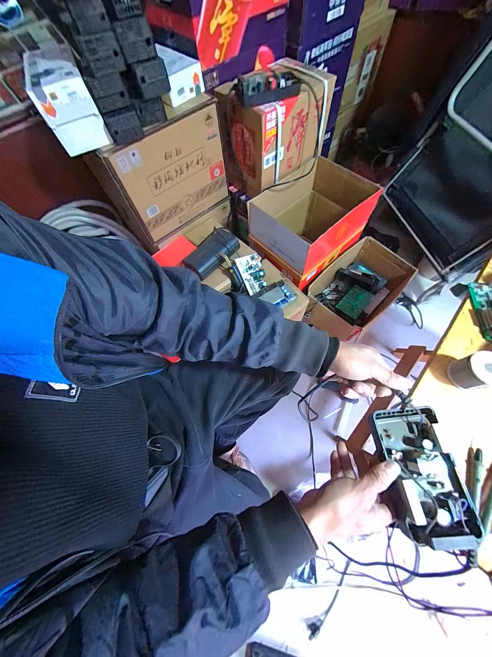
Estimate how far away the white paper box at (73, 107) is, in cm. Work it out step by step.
Opposite edges: (37, 49), (87, 153)
Actual size ≈ 27.8 cm
Apparent size = sqrt((87 - 37)^2 + (153 - 49)^2) = 115 px
Focal length ≈ 230 px
Depth = focal length * actual size / apparent size = 230 * 27.8 / 115 = 55.6 cm
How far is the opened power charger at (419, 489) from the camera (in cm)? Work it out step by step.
Opposite edges: (403, 402), (470, 554)
Actual size ≈ 22.5 cm
Apparent size = sqrt((470 - 403)^2 + (554 - 402)^2) = 166 px
Depth = focal length * actual size / apparent size = 230 * 22.5 / 166 = 31.2 cm
